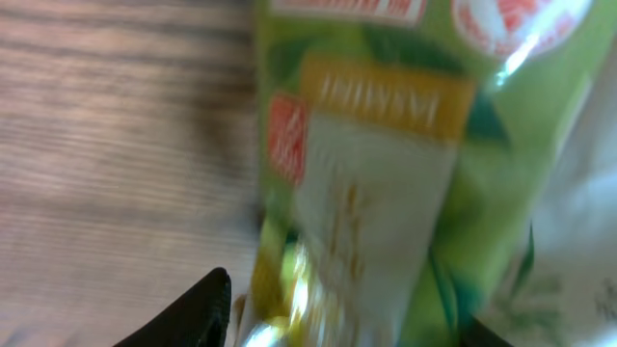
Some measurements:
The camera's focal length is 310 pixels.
Order the surface at 248,165 and the surface at 300,323 by distance to the camera: which is closest? surface at 300,323
depth of the surface at 580,147
Answer in centimeters. Round it. 10
Is the surface at 120,170 out past 18 centimeters from the camera? True or false? False.
Estimate depth: the surface at 95,91. Answer in centimeters. Round it. 11
I'm trying to figure out if the surface at 122,271 or the surface at 164,21 is closer to the camera. Which? surface at 164,21
